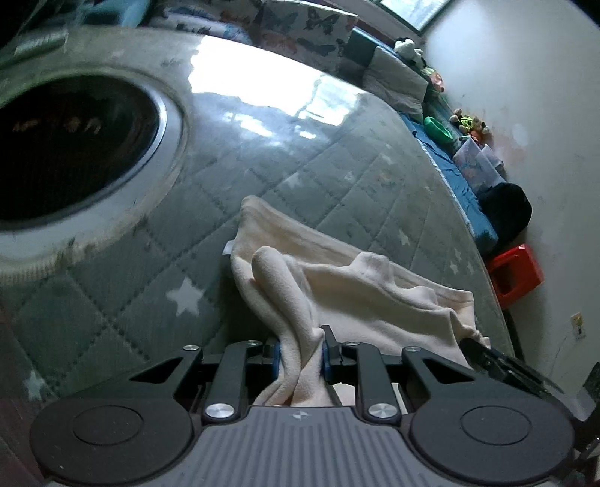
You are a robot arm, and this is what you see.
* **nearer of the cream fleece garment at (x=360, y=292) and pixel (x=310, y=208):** The cream fleece garment at (x=360, y=292)
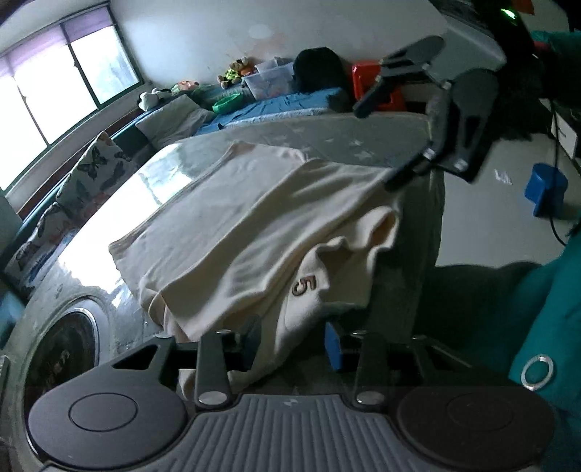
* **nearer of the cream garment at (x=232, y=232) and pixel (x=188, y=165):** The cream garment at (x=232, y=232)
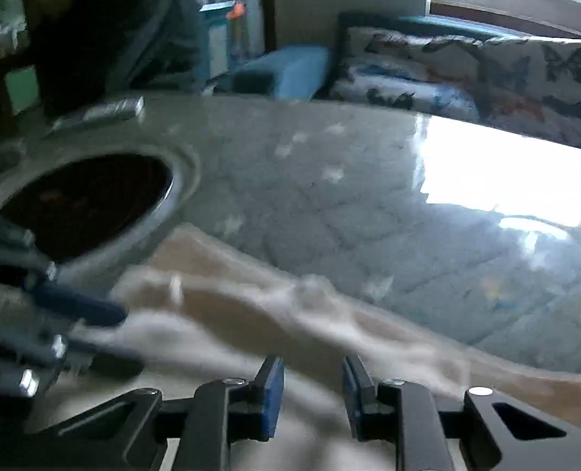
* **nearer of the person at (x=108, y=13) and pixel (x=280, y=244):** Pixel (x=280, y=244)
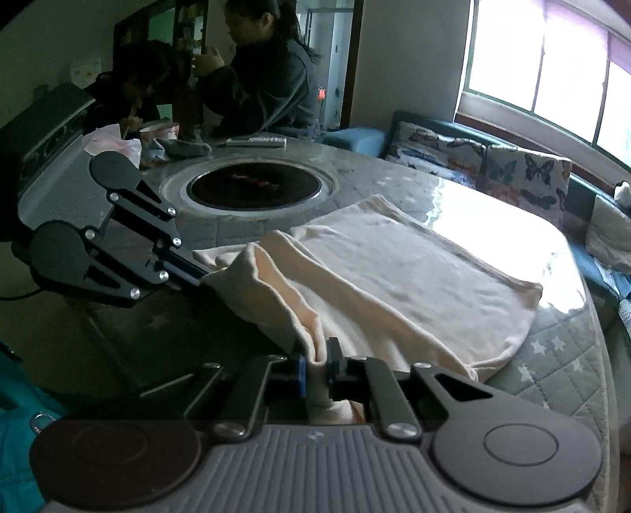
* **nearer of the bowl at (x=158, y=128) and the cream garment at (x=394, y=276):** The cream garment
